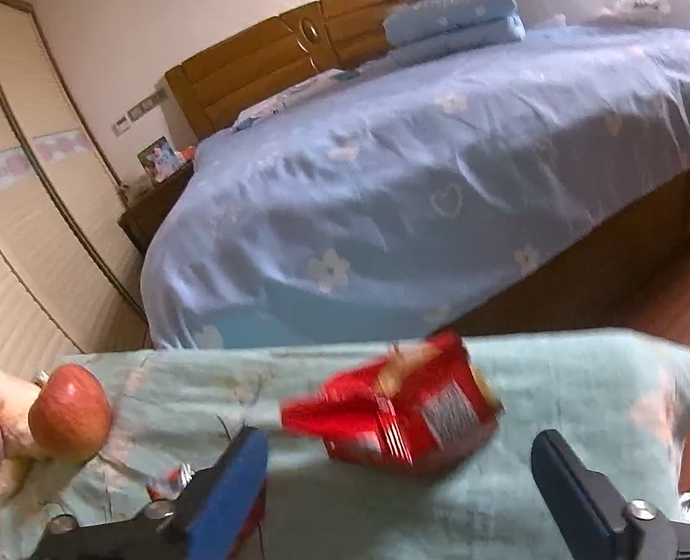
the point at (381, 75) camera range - 51.4 inches
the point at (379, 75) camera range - 52.2 inches
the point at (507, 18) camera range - 43.0 inches
